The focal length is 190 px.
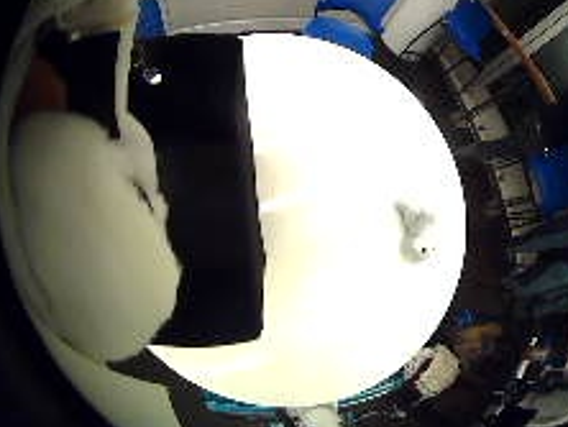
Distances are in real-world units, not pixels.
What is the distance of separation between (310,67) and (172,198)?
502 millimetres

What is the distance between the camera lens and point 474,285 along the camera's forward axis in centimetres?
119.9

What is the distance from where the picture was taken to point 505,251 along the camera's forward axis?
3.948ft

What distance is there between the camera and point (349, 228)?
0.43m

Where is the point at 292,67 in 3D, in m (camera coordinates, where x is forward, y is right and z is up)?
(0.452, 0.002, 0.412)

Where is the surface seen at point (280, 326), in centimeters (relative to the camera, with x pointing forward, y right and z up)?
(40.7, -2.0, -24.5)

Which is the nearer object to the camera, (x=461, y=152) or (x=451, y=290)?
(x=451, y=290)

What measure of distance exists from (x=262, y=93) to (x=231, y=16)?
57.95 inches

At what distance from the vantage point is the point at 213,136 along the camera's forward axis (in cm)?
38.7

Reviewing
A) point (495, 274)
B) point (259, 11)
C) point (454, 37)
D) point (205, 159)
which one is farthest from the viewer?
point (495, 274)

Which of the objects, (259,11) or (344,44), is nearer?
(344,44)

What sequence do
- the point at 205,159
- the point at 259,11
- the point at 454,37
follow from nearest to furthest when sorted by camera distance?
1. the point at 205,159
2. the point at 454,37
3. the point at 259,11

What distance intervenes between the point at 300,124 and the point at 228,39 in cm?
30.9

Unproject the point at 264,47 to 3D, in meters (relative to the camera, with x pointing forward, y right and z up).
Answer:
(0.448, -0.093, 0.484)

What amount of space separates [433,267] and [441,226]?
0.13m

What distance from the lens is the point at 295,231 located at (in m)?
0.43

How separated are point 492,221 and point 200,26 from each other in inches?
136.07

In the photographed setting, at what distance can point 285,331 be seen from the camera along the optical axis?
40.7cm

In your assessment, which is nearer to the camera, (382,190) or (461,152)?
(382,190)

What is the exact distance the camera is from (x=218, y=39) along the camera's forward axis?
15.7 cm

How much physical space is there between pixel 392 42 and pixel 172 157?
7.411 ft

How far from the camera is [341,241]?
430mm

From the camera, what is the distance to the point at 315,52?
1.511 feet
